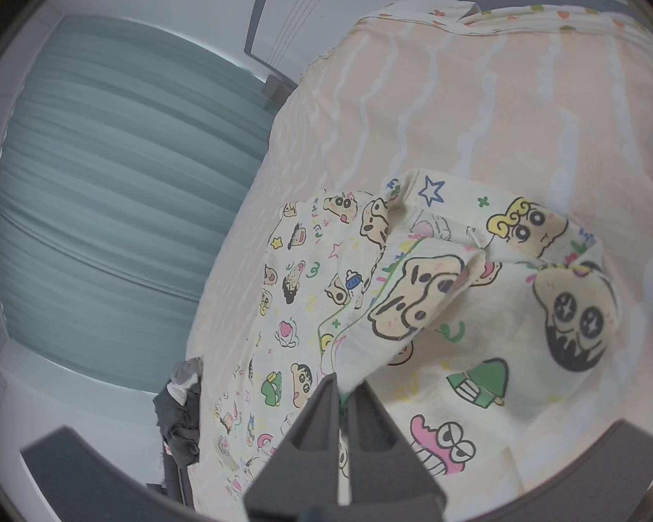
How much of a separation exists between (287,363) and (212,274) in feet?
3.592

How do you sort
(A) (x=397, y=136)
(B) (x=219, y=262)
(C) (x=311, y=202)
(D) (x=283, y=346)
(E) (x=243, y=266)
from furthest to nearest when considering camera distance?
(B) (x=219, y=262), (E) (x=243, y=266), (C) (x=311, y=202), (D) (x=283, y=346), (A) (x=397, y=136)

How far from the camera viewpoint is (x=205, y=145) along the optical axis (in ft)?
3.725

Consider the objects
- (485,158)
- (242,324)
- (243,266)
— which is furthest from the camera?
(243,266)

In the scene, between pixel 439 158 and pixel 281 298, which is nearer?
pixel 439 158

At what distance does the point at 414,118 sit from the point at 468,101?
5.7cm

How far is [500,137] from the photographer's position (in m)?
0.106

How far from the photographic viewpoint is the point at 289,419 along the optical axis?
0.190 m

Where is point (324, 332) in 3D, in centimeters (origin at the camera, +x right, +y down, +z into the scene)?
(-0.2, 6.9, 18.6)

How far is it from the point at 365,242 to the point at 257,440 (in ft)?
0.964

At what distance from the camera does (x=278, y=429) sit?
0.656ft

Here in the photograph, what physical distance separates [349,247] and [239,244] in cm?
64.6

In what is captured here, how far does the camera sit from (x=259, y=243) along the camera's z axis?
0.506 meters

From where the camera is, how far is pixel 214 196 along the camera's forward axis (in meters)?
1.309

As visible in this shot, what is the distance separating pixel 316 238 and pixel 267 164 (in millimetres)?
740

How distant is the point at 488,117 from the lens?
11.5cm

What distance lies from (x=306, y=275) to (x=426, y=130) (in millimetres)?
205

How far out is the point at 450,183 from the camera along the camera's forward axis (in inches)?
5.04

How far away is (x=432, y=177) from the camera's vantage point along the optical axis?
0.140 m

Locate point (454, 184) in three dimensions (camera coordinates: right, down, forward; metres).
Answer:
(0.093, -0.057, 0.125)

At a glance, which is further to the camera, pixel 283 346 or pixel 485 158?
pixel 283 346

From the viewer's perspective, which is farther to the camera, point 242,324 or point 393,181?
point 242,324

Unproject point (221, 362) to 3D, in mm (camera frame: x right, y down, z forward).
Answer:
(-291, 274, 476)
